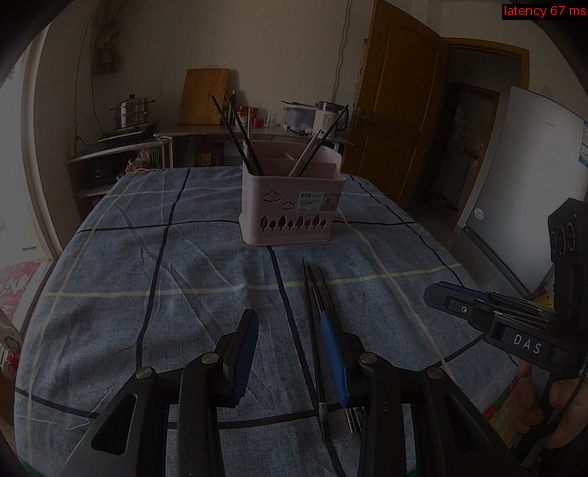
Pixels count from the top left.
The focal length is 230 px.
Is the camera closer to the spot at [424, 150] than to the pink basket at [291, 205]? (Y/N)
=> N
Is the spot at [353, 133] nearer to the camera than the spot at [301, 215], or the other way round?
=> The closer one is the spot at [301, 215].
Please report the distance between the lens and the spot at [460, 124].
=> Depth: 90.0 inches.
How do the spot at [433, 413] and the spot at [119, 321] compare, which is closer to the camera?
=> It's the spot at [433, 413].
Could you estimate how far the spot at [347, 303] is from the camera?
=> Its depth is about 10.9 inches.
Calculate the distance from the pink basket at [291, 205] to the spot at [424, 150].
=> 73.7 inches
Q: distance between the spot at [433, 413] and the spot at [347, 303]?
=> Just about 9.2 inches.
